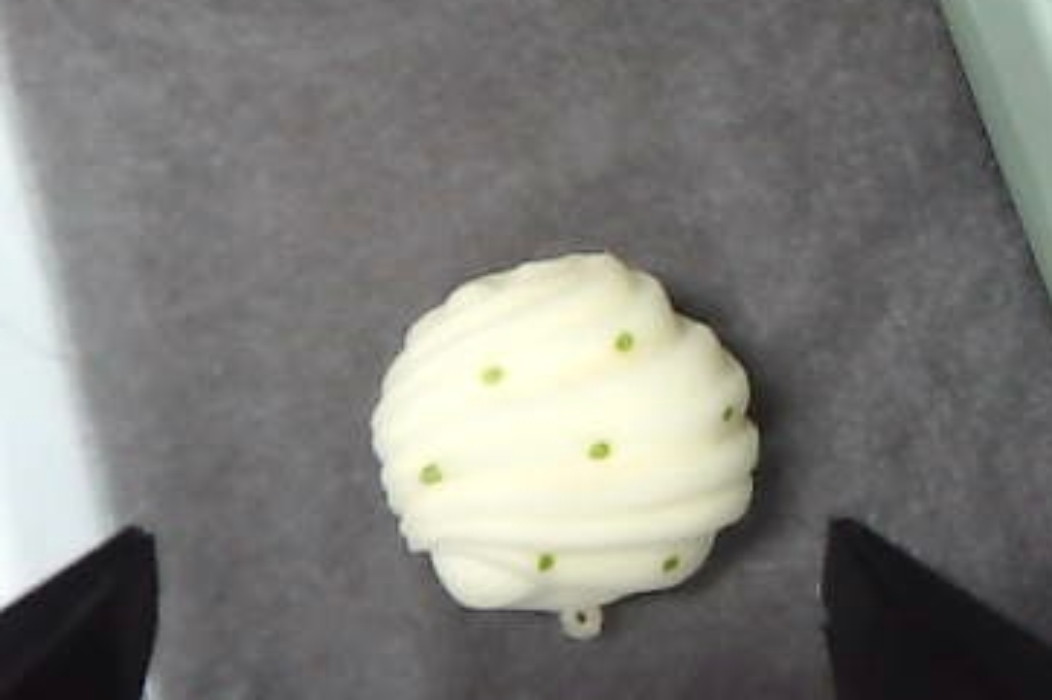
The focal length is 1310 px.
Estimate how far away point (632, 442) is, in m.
0.184
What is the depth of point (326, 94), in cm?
22.7
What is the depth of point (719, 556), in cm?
21.3
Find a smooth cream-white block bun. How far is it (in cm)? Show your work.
Location: (565, 434)
Endpoints: (446, 301), (680, 582)
Apparent size = √((680 − 446)² + (582 − 301)²) = 366 px
Physical size ≈ 5.4 cm
Depth = focal length × physical size / apparent size = 1310 × 5.4 / 366 = 19.3 cm
